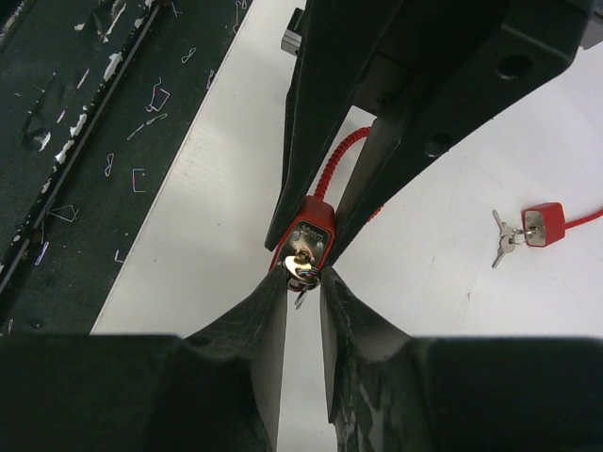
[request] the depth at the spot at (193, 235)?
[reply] 7.8 in
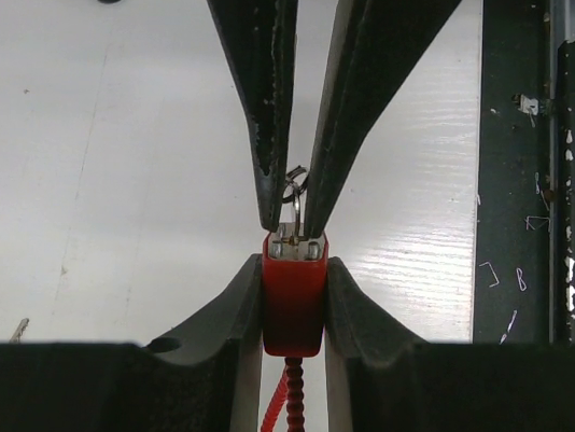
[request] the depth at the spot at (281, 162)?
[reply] 3.9 in
